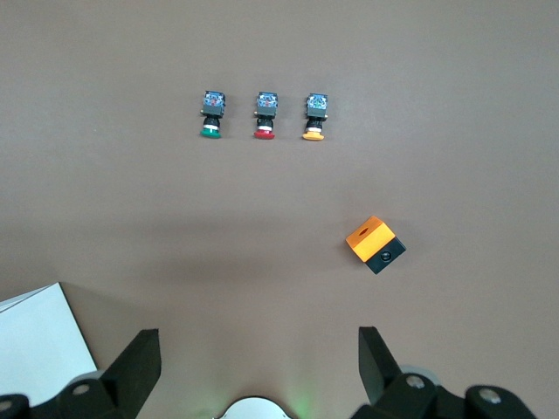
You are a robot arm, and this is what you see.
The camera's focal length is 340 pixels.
the surface at (399, 33) camera distance (cm): 59.9
the surface at (145, 140) distance from lens (cm): 63.4
the surface at (145, 140) to the surface at (281, 336) dist (cm): 47.4
farther from lens, the surface at (145, 392) or the surface at (491, 121): surface at (491, 121)
viewer distance to the surface at (59, 138) (cm): 63.4
viewer distance to the surface at (281, 336) (cm): 69.9
